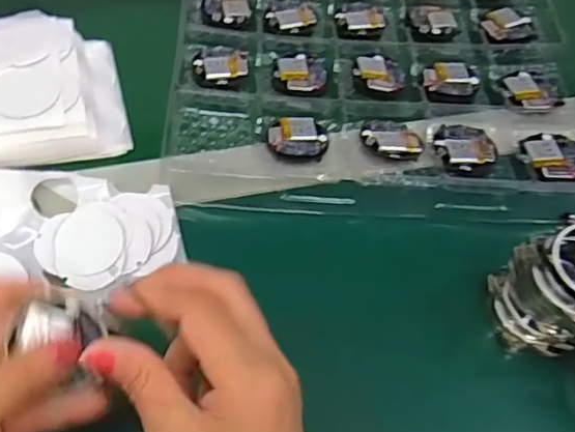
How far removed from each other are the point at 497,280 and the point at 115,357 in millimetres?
226

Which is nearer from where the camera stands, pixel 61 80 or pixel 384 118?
pixel 61 80

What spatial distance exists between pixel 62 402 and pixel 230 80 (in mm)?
269

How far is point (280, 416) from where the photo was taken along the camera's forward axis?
8.79 inches

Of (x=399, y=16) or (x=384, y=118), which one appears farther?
(x=399, y=16)

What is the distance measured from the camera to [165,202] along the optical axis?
1.235 feet

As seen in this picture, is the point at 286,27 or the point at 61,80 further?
the point at 286,27

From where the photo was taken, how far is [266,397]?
0.221 metres

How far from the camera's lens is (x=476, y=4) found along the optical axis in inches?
20.57

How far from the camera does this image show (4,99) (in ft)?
1.231

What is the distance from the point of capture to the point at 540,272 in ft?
1.054

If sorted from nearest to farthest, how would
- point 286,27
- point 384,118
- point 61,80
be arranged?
point 61,80, point 384,118, point 286,27

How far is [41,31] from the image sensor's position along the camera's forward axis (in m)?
0.417

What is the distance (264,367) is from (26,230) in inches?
8.05

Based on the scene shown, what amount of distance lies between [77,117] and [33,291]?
0.516 ft

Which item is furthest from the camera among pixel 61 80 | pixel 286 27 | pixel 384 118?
pixel 286 27

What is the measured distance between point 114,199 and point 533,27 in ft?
1.203

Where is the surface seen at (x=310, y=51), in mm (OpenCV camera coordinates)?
(16, -128, 480)

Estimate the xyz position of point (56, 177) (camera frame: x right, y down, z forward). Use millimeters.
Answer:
(-149, -25, 380)

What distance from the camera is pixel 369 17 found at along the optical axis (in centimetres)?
50.7

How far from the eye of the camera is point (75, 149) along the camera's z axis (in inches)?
15.25

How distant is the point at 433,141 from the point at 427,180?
1.55 inches

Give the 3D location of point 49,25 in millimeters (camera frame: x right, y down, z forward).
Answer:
(-170, -136, 422)
